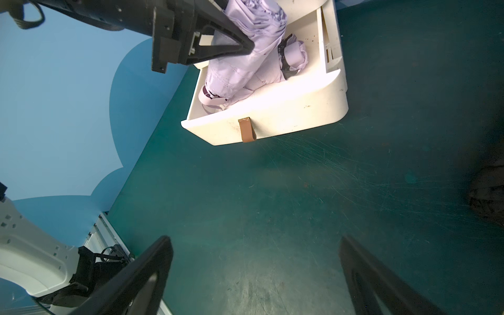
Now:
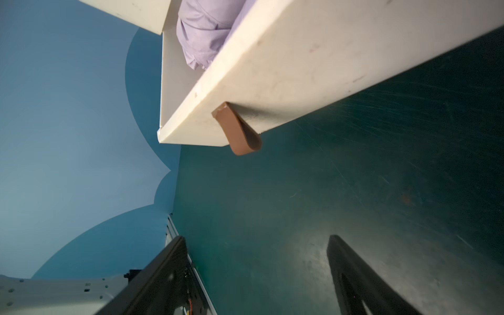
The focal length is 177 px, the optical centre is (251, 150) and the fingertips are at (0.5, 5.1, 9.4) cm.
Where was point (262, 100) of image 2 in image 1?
[262, 122]
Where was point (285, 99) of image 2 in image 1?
[270, 124]
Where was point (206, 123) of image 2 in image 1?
[229, 124]
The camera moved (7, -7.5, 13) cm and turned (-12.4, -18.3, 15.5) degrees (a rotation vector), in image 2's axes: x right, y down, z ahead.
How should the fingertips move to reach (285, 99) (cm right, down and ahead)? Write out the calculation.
Same point in image 1: (270, 124)
Lens distortion: small
Without the rotation = (270, 124) rotated by (12.4, 18.3, -15.5) degrees = (319, 66)
Parallax in x = 319 - 285 = 34 px
Pixels from centre = 319 - 251 = 68 px
Depth = (focal length * move right - pixels from centre * move ahead) / parallax = (177 * 7 - 68 * 13) / 34 = (1239 - 884) / 34 = 355 / 34 = 10.4 cm
Right of the camera ≈ 2.0 cm
Down from the camera ≈ -2.8 cm
From the fingertips = (right, down, depth) - fingertips = (2.0, -2.8, 10.4) - (0.5, 5.1, 9.4) = (1.5, -7.9, 1.0) cm
If I closed now, would that point be between the fingertips? no
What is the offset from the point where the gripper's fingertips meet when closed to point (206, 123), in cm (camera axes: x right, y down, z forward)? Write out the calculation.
Same point in image 1: (229, 124)
Lens distortion: small
Without the rotation = (229, 124) rotated by (12.4, 18.3, -15.5) degrees = (274, 82)
Parallax in x = 274 - 206 = 68 px
Pixels from centre = 274 - 251 = 23 px
Depth = (focal length * move right - pixels from centre * move ahead) / parallax = (177 * 7 - 23 * 13) / 68 = (1239 - 299) / 68 = 940 / 68 = 13.8 cm
Right of the camera ≈ -3.5 cm
Down from the camera ≈ -1.9 cm
From the fingertips = (right, down, depth) - fingertips = (-3.5, -1.9, 13.8) - (0.5, 5.1, 9.4) = (-4.0, -7.0, 4.4) cm
If I closed now, would that point be between the fingertips? no
